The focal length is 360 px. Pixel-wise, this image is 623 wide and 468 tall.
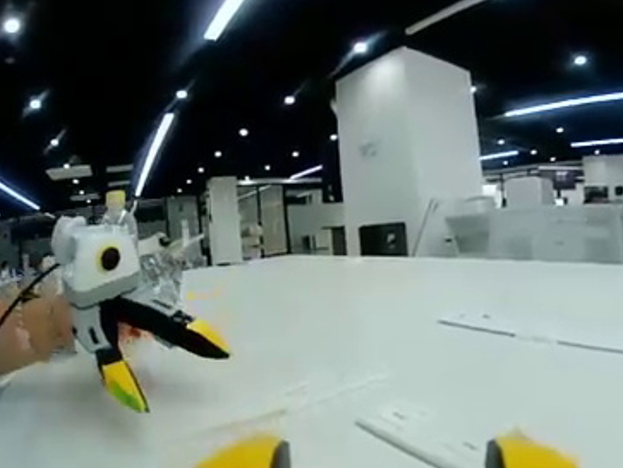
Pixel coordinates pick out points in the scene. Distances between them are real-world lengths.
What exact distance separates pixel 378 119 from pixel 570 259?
247.3cm

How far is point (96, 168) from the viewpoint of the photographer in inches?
221.94

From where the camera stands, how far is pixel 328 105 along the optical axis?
447.9cm

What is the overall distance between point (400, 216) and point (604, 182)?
381.4 cm

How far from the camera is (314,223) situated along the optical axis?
191.25 inches

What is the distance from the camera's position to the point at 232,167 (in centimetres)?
551.5

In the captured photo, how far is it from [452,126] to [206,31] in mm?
2281

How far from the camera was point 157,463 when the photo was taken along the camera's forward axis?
0.190 meters

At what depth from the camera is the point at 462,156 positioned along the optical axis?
10.115 ft

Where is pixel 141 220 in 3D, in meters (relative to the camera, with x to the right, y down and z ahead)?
(-2.932, -0.288, 5.714)

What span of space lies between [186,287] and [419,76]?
8.849ft

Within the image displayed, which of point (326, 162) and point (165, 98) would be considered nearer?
point (165, 98)

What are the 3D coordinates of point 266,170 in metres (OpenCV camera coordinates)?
(-0.685, -0.949, 5.344)

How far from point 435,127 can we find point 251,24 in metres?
1.896

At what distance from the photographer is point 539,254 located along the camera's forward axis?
971 millimetres

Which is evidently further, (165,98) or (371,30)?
(165,98)

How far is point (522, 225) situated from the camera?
101.5cm

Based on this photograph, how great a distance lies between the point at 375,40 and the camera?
299.6 cm

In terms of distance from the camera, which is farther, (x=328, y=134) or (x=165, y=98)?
(x=328, y=134)

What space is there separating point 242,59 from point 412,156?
2034 millimetres

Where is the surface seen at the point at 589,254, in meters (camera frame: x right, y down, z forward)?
(0.815, 0.044, 0.838)

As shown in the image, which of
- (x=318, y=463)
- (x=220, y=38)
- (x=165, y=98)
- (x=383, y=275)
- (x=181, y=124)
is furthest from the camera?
(x=181, y=124)

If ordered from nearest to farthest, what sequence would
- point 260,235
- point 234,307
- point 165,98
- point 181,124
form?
point 234,307
point 165,98
point 181,124
point 260,235
